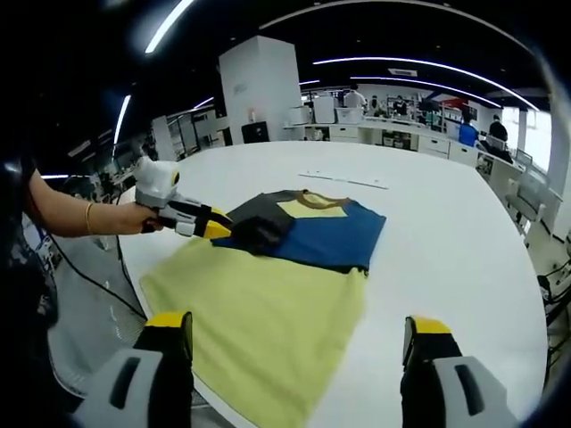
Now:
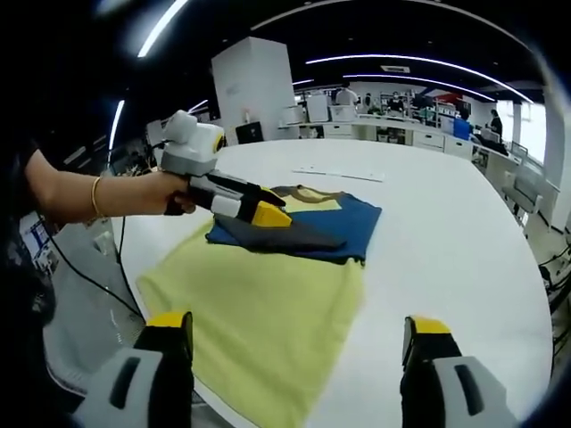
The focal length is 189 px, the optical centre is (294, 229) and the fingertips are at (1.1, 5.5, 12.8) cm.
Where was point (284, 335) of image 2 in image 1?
[286, 341]
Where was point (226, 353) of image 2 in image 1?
[228, 355]
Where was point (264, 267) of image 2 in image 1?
[267, 272]
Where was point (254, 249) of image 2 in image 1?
[258, 254]
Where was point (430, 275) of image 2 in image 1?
[431, 286]
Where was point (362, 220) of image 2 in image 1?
[367, 229]
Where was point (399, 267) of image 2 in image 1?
[401, 277]
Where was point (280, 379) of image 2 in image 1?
[281, 382]
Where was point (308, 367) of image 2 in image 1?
[309, 372]
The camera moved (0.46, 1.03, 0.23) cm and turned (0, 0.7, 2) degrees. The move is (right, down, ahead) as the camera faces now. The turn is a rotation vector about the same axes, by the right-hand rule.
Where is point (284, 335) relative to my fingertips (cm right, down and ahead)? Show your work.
In image 1: (286, 341)
Lens distortion: too large to triangulate
Depth ≈ 18.4 cm
Right of the camera ≈ -1.2 cm
Down from the camera ≈ 11.6 cm
Offset = (right, down, depth) − fingertips = (-1.2, 11.6, 18.4) − (1.1, 5.5, 12.8) = (-2.3, 6.1, 5.6) cm
Would closing now pinch that exact spot? no
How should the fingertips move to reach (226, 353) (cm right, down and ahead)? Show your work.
In image 1: (228, 355)
Lens distortion: too large to triangulate
Depth ≈ 16.8 cm
Right of the camera ≈ -7.7 cm
Down from the camera ≈ 13.9 cm
Offset = (right, down, depth) − fingertips = (-7.7, 13.9, 16.8) − (1.1, 5.5, 12.8) = (-8.8, 8.4, 4.0) cm
Would closing now pinch that exact spot? no
